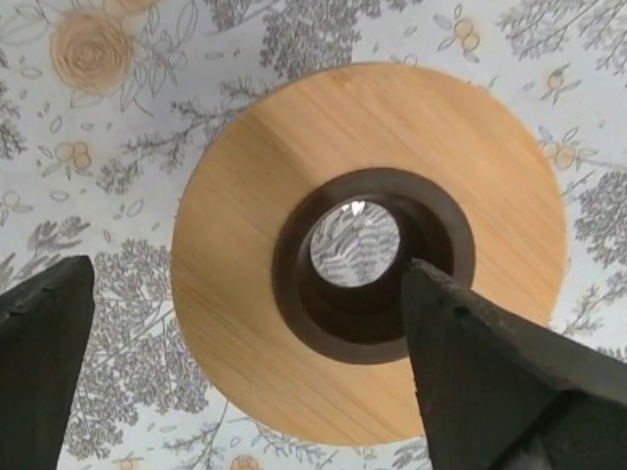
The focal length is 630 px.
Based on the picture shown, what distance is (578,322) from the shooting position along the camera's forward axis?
0.381 meters

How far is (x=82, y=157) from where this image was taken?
0.993ft

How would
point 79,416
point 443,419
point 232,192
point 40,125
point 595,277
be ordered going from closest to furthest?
point 443,419
point 232,192
point 40,125
point 79,416
point 595,277

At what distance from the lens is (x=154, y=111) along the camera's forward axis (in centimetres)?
30.3

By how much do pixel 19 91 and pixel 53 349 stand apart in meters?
0.216

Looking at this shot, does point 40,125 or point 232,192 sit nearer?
point 232,192

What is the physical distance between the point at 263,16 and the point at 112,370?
8.03 inches

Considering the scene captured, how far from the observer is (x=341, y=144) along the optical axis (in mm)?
175

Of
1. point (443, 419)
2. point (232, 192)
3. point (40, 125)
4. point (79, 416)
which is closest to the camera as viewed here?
point (443, 419)

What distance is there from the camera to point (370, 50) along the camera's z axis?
0.314 meters

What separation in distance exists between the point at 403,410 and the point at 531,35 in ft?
0.713

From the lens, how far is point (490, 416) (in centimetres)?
9.9

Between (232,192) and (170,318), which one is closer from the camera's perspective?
(232,192)

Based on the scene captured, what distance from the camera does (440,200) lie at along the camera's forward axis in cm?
18.5

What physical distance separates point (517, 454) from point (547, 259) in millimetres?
118

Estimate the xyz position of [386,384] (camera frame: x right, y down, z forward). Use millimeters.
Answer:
(22, 46, 200)

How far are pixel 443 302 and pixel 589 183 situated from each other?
0.891 ft

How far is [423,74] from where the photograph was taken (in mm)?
174

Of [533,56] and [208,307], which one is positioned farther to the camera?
[533,56]

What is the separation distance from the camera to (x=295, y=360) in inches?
7.58

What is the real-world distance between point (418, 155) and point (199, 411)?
9.15 inches

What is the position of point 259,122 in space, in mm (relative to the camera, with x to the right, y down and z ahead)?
(-15, -31, 169)

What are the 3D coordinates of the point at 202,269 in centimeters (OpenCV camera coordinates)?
(-3.2, 1.0, 17.9)
